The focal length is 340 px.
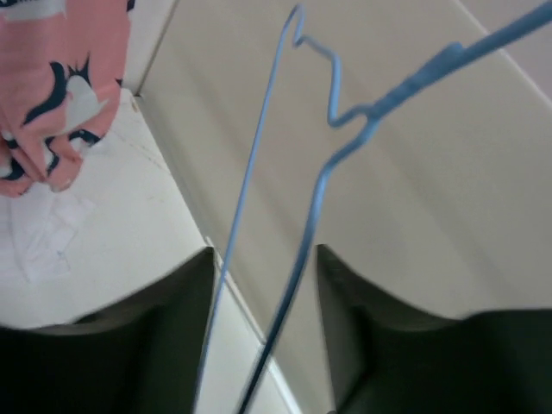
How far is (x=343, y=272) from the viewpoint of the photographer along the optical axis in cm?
10.8

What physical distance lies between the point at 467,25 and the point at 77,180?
0.618m

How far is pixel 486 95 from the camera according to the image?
36.4 centimetres

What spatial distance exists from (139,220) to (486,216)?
1.793 feet

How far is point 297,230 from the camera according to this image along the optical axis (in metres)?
0.571

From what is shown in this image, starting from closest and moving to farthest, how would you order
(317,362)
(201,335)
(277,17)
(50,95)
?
1. (201,335)
2. (50,95)
3. (277,17)
4. (317,362)

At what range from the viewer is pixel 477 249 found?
39.9 cm

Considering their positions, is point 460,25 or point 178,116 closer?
point 460,25

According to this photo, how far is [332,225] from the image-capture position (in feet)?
1.714

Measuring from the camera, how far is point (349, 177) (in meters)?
0.488

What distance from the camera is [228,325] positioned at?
2.019ft

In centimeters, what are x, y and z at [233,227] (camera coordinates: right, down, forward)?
(-8.5, 3.4, 65.3)

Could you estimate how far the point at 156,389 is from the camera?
75 millimetres

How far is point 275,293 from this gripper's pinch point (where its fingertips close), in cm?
50.5

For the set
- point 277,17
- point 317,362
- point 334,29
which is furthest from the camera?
point 317,362

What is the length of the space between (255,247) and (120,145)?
345mm

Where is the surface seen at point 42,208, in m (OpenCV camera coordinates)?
(-0.354, -0.002, 0.509)

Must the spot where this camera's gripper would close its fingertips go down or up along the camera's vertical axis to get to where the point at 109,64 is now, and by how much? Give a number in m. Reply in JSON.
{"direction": "up", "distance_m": 0.148}

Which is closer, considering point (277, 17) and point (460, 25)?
point (460, 25)

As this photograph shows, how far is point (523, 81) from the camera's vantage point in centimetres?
34.3

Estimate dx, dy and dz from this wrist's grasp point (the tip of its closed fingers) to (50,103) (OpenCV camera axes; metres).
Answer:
(-0.163, -0.097, 0.101)

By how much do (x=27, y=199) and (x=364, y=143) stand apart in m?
0.495

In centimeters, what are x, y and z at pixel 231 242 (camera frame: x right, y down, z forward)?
(-9.0, 6.5, 66.6)

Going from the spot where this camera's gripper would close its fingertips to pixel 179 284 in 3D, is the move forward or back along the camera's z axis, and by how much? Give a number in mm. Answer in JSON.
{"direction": "back", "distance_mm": 50}

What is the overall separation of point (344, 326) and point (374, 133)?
0.407 meters

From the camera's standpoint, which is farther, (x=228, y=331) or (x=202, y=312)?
(x=228, y=331)

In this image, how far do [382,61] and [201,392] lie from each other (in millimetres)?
545
